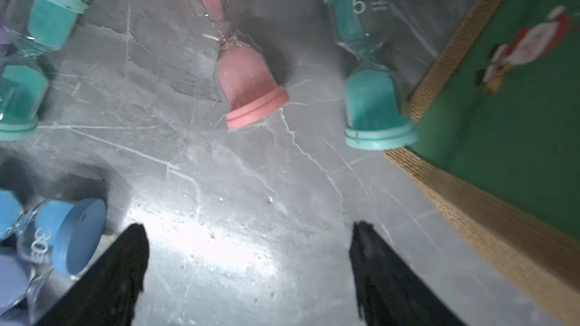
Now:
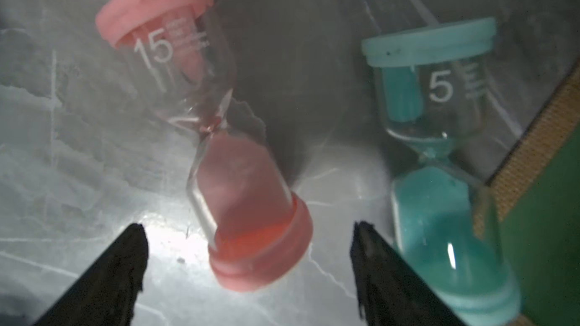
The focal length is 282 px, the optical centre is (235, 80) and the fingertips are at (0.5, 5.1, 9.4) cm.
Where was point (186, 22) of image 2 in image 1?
out of view
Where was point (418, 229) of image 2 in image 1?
[360, 108]
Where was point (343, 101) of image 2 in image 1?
[313, 34]
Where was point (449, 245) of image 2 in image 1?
[373, 108]
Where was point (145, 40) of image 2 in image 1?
out of view
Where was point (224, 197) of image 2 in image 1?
[234, 77]
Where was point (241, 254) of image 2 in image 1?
[243, 104]
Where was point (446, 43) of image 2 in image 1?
out of view
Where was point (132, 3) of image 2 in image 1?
out of view
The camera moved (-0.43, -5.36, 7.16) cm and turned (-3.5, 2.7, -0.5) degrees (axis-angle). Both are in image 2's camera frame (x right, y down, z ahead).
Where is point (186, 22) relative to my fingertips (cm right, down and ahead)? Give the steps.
In image 1: out of view, so can't triangulate
Depth ≈ 9.7 cm
Right of the camera = (x − centre x) × depth / focal length = (186 − 235) × 9.7 / 282 = -1.7 cm
Down from the camera = (y − centre y) × depth / focal length = (22 − 80) × 9.7 / 282 = -2.0 cm
From the fingertips = (right, down, depth) − fingertips = (-1.7, -2.0, 9.7) − (0.5, 5.1, 9.4) = (-2.2, -7.1, 0.3) cm
If I closed now, would that point be between the fingertips? no
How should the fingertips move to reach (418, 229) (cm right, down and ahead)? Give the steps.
In image 1: (360, 108)
Lens distortion: small
Corrected for the turn = (360, 108) rotated by (3.5, -2.7, 0.5) degrees = (344, 91)
Disparity in y = 91 − 229 = -138 px
Pixels from centre = 91 − 80 = 11 px
Depth = (focal length × move down − pixels from centre × move ahead) / disparity = (282 × (-5.36) − 11 × 7.16) / (-138) = (-1511.52 − 78.76) / (-138) = -1590.28 / (-138) = 11.5 cm
Right of the camera ≈ 7.5 cm
Down from the camera ≈ 5.7 cm
From the fingertips = (right, down, depth) − fingertips = (7.5, 5.7, 11.5) − (0.5, 5.1, 9.4) = (7.0, 0.6, 2.1) cm
If I closed now, would that point be between the fingertips? no
